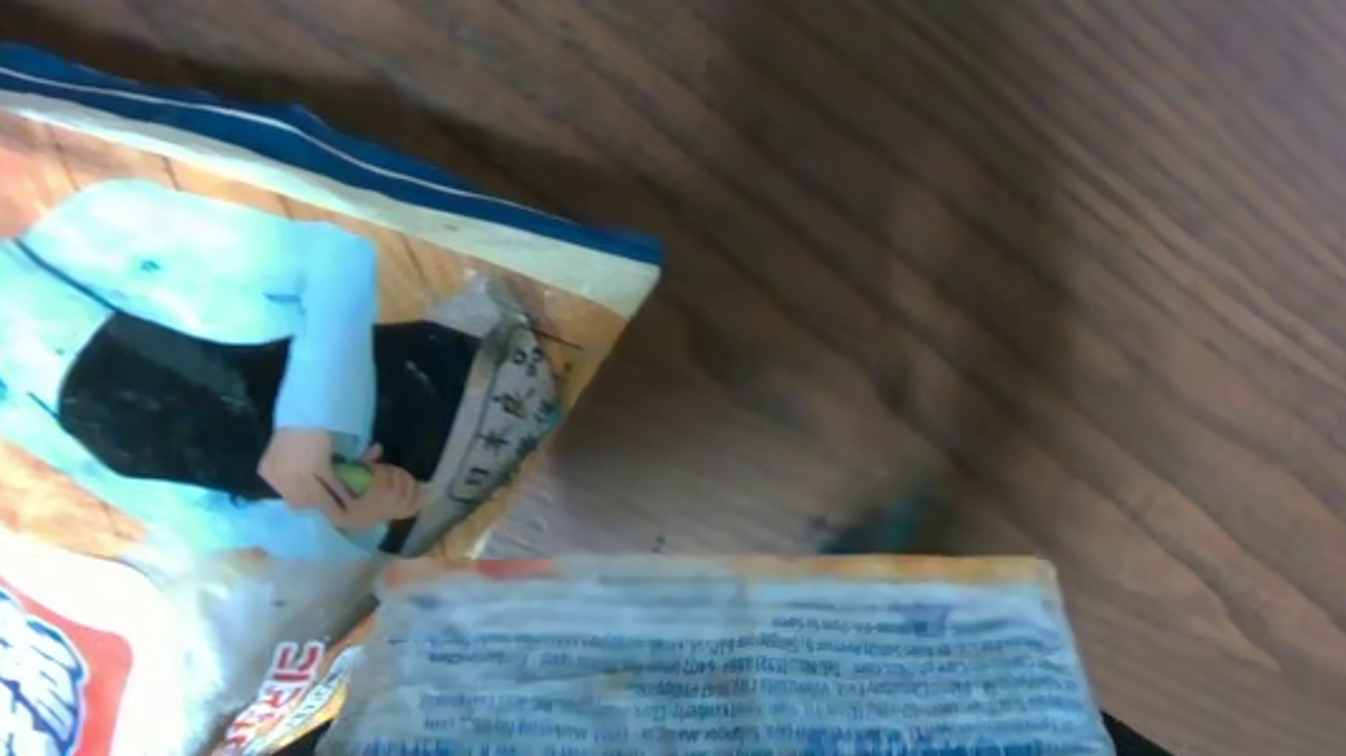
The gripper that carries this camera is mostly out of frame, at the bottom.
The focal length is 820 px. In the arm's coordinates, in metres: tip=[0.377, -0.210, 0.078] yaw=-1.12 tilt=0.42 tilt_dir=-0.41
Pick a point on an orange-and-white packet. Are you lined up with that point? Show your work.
Orange-and-white packet: at (714, 689)
Where the gripper would land: (712, 739)
Offset right in the image ≈ -0.006 m
Offset up in the image ≈ 0.015 m
Image right, in the arm's axes = (cos(yaw), sin(yaw)) = (cos(-1.12), sin(-1.12)) = (0.436, -0.900)
Image up, in the arm's axes = (-sin(yaw), cos(yaw)) = (0.900, 0.436)
Move = offset right × image right + offset up × image up = -0.006 × (0.436, -0.900) + 0.015 × (0.900, 0.436) = (0.011, 0.012) m
New position = tip + move = (0.377, -0.210) + (0.011, 0.012) = (0.388, -0.198) m
Distance to move = √(0.011² + 0.012²) = 0.016 m
Lined up (within 0.02 m)? 0.016 < 0.02, so yes
